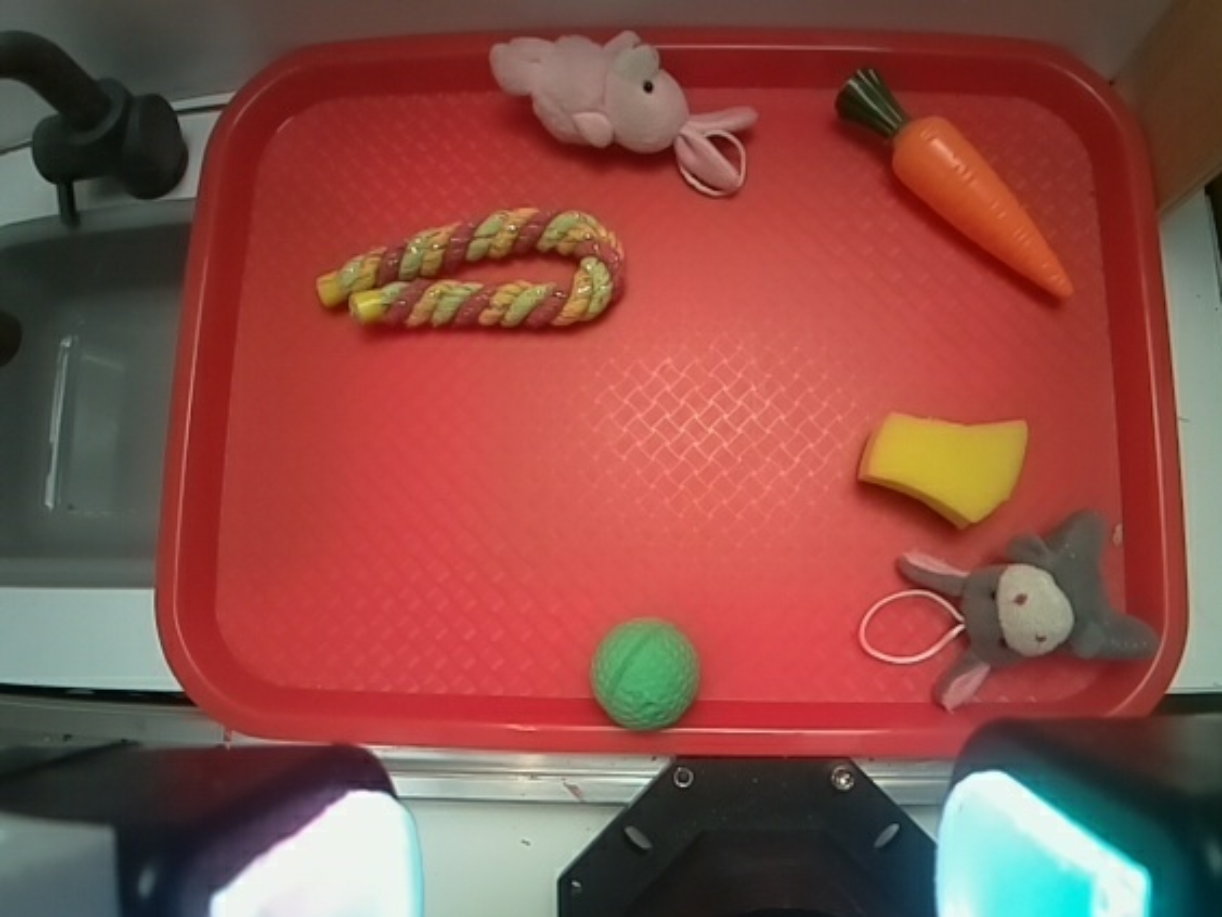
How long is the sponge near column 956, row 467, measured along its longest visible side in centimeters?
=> 6.3 cm
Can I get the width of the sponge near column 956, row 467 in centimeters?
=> 3.8 cm
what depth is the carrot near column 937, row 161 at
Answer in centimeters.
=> 31.2 cm
